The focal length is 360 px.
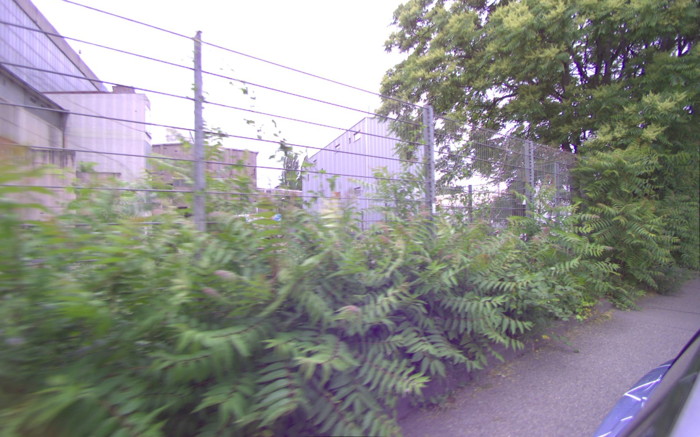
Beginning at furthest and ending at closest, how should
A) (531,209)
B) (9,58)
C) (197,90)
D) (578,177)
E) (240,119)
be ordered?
(578,177) → (531,209) → (240,119) → (197,90) → (9,58)

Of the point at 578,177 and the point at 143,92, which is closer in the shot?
the point at 143,92

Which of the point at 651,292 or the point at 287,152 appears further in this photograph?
the point at 651,292

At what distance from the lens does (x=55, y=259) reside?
295 centimetres

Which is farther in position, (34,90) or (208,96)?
(208,96)

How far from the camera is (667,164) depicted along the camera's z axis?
6967mm

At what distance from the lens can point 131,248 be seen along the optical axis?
2.14 metres

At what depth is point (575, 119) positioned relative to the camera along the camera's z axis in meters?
8.30

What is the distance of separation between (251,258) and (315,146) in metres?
8.44

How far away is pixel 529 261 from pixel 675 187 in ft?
17.9

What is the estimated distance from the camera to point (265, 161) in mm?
2769

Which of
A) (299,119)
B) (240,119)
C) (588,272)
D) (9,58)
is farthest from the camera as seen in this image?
(588,272)

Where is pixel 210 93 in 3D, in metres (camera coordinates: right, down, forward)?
(-0.93, -0.81, 2.50)

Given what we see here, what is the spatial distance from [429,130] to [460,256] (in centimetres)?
154

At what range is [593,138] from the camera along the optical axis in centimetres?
727

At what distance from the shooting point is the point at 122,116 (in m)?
2.15

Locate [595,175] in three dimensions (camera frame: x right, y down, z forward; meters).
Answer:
(4.62, -0.69, 6.66)

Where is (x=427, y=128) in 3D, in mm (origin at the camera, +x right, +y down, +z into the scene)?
(924, -933, 4067)

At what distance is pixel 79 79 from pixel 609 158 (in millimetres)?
7471

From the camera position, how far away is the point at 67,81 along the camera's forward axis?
1971mm

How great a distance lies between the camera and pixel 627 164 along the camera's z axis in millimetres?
6145

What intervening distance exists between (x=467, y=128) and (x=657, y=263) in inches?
229

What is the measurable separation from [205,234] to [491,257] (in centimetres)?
380
